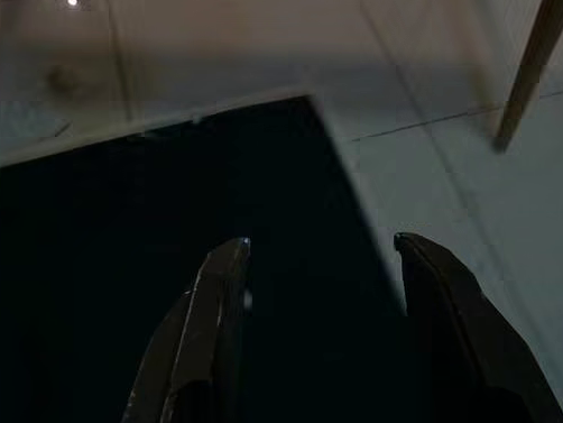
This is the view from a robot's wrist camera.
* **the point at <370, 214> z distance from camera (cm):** 81
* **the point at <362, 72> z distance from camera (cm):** 94
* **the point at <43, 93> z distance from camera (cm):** 88
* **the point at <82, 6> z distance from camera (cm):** 98
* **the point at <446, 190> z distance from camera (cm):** 84
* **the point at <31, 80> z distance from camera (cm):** 89
